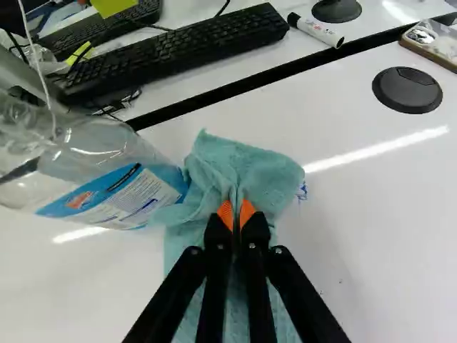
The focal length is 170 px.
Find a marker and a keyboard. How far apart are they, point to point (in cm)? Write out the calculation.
Marker: at (315, 30), depth ≈ 28.7 cm
Keyboard: at (178, 51), depth ≈ 30.9 cm
Difference in the image plane ≈ 24.3 cm
Depth difference = 30.9 - 28.7 = 2.2 cm
Straight-line distance = √(difference in the image plane² + depth difference²) = √(24.3² + 2.2²) = 24.4 cm
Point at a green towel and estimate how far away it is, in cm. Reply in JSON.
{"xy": [246, 170], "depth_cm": 16.2}
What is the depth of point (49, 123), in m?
0.110
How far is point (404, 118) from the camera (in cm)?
22.2
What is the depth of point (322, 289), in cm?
17.1
